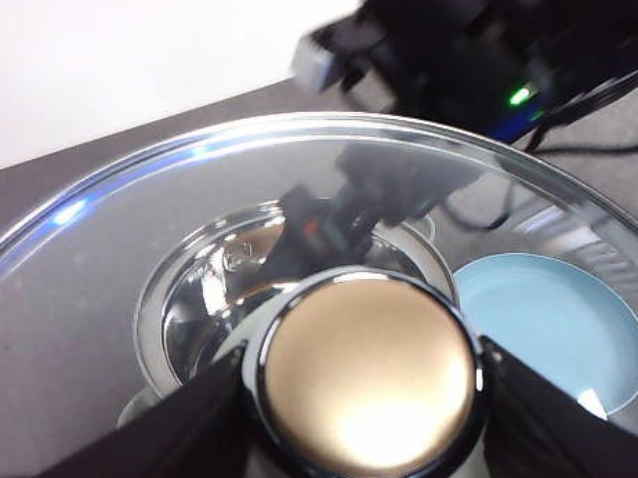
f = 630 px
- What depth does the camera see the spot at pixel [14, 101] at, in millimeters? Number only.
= 781
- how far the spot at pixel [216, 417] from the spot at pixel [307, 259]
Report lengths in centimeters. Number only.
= 14.0
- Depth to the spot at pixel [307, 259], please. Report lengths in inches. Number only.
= 9.4
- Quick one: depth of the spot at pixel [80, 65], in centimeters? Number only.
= 79.7
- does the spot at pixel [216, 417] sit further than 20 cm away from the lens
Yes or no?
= No.
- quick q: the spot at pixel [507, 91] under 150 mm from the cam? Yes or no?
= No.
